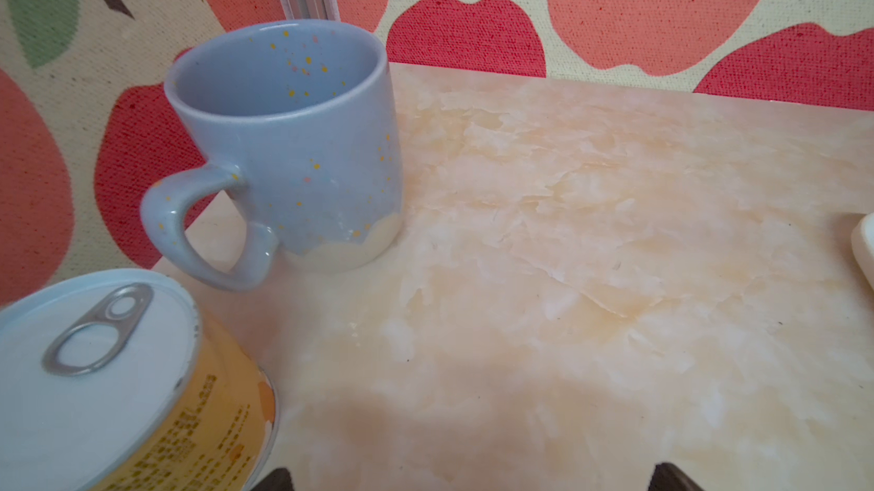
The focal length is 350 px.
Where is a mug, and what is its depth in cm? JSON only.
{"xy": [279, 95], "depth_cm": 19.2}
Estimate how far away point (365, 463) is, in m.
0.15
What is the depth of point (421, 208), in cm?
23.8
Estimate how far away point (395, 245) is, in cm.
21.8
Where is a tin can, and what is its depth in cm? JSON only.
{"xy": [125, 404], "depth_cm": 10.1}
